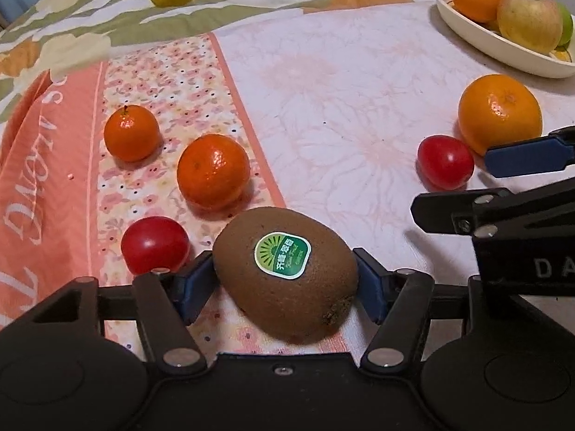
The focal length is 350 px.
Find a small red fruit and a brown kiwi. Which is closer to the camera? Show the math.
Small red fruit: at (156, 241), depth ≈ 14.9 cm
Brown kiwi: at (306, 308), depth ≈ 11.9 cm
Depths: 11.9 < 14.9
Closer: brown kiwi
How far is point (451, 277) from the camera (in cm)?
15.4
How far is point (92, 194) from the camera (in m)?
0.195
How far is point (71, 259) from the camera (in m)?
0.167
